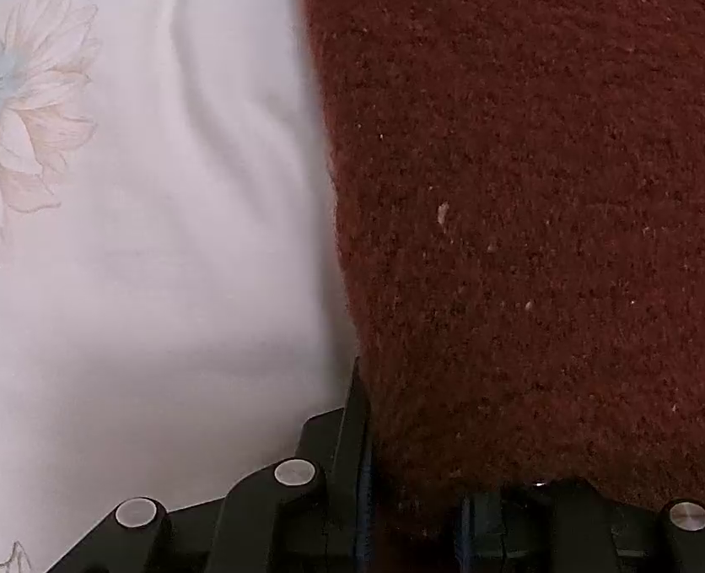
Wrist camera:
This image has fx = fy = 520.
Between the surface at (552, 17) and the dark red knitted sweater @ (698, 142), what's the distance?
About 5.4 cm.
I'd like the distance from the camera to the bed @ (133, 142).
Around 12.1 cm.
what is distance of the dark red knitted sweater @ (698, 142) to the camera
That's 11.2 cm.
